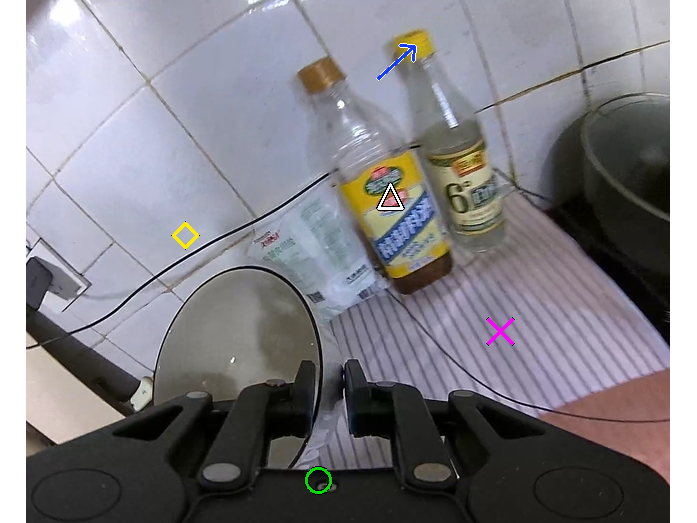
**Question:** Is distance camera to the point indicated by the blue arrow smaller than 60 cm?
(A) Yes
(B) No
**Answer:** A

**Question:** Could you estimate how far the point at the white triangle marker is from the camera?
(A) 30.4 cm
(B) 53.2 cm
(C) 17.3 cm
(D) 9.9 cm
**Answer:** A

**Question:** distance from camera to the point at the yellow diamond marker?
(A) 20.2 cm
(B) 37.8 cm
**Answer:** B

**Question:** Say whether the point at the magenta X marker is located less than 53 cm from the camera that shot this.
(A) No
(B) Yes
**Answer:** B

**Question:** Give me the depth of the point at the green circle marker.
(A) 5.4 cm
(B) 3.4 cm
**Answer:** A

